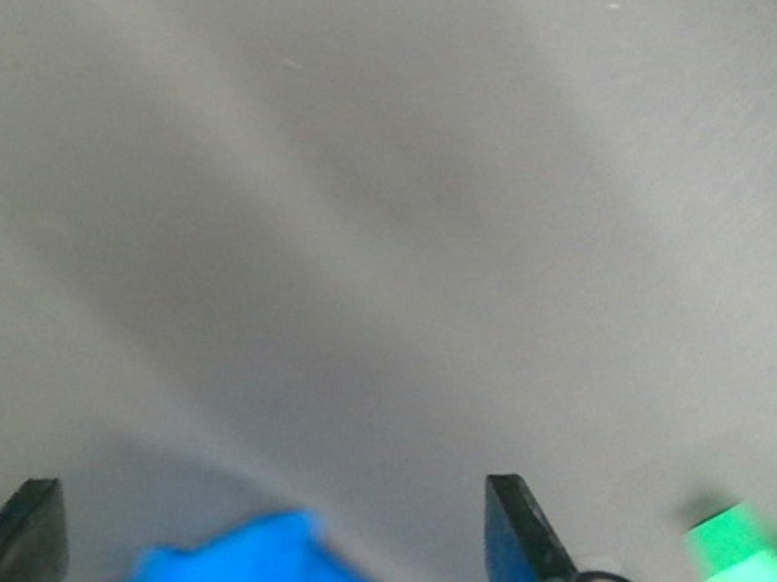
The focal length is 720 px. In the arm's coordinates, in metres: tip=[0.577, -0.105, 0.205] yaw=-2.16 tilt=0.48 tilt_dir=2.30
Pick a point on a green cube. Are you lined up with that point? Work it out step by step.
Green cube: pixel (740, 544)
Spot straight below the gripper: (352, 156)
Error right in the image ≈ 0.230 m
Error up in the image ≈ -0.230 m
Image right, in the arm's axes = (cos(yaw), sin(yaw)) = (cos(-2.16), sin(-2.16)) = (-0.556, -0.831)
Image up, in the arm's axes = (-sin(yaw), cos(yaw)) = (0.831, -0.556)
Move = error right * image right + error up * image up = 0.230 * (-0.556, -0.831) + (-0.230) * (0.831, -0.556) = (-0.319, -0.063) m
Goal = tip + move = (0.577, -0.105) + (-0.319, -0.063) = (0.258, -0.168) m
Distance to move = sqrt((-0.319)^2 + (-0.063)^2) = 0.325 m
Lined up (within 0.02 m)? 0.325 >= 0.02, so no
